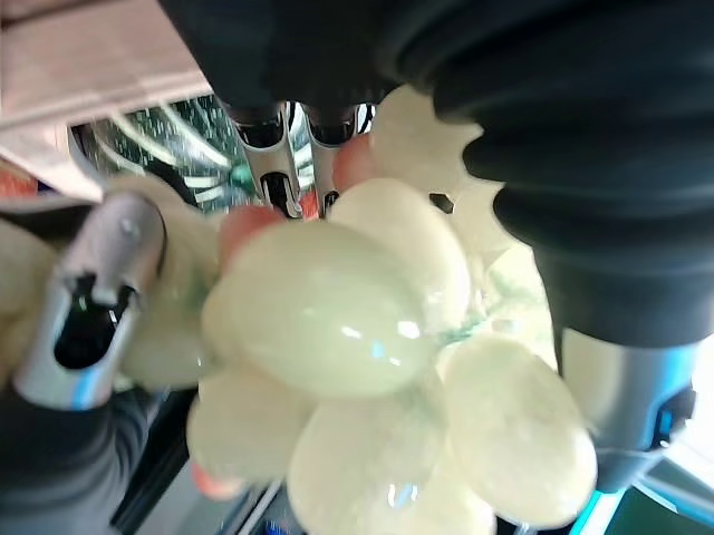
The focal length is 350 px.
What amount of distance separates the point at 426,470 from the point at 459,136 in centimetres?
7.6

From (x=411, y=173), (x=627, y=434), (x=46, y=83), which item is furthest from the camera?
(x=46, y=83)

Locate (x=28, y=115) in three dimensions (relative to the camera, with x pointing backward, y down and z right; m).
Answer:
(-0.187, -0.094, -0.181)

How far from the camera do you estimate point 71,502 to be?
4.47 inches

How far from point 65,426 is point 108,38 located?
0.209 meters

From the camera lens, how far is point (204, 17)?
0.058m

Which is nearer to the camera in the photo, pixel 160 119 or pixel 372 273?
pixel 372 273

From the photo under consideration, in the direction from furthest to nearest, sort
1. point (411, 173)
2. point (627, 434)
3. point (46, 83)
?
1. point (46, 83)
2. point (411, 173)
3. point (627, 434)

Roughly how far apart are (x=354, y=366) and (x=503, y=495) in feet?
0.139

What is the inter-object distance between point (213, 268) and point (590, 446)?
0.361 ft

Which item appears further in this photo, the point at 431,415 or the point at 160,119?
the point at 160,119

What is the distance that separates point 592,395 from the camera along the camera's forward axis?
0.223ft

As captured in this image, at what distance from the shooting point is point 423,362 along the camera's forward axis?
72 millimetres

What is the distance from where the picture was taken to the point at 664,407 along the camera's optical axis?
2.46 inches

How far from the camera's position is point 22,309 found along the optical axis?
94 millimetres

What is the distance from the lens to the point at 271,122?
0.113 meters

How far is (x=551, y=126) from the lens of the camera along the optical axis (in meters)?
0.046

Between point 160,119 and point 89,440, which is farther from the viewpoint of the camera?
point 160,119

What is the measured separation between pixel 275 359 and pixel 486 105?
0.187 ft

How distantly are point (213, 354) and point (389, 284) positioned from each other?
56mm

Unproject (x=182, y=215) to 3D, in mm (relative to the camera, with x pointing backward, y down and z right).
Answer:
(-122, -25, -63)

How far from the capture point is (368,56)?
61 millimetres

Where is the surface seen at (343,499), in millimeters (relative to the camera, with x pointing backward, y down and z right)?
(-72, 43, -4)
